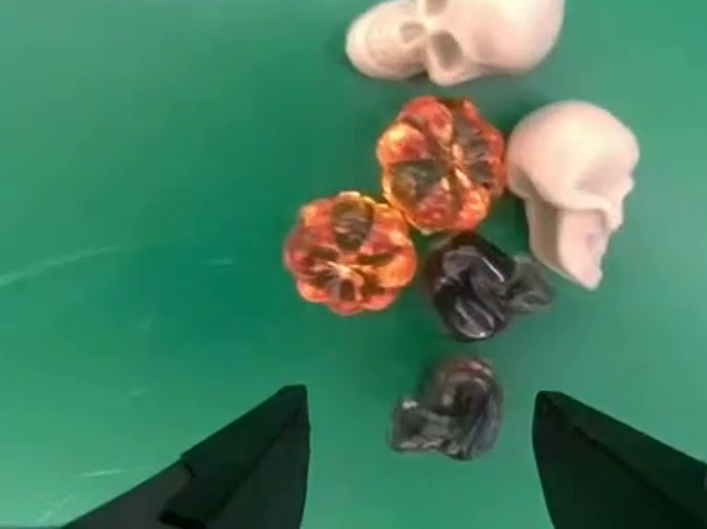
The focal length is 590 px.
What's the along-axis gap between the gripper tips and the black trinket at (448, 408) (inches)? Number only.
0.2

